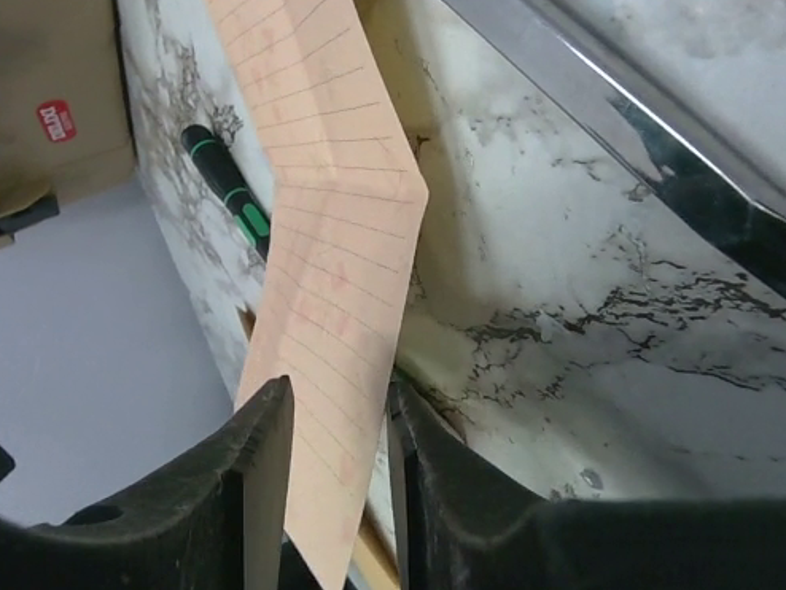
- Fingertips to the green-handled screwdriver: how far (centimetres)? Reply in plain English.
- The Euclidean distance from the gripper fingertips to the green-handled screwdriver is 19.9 centimeters.
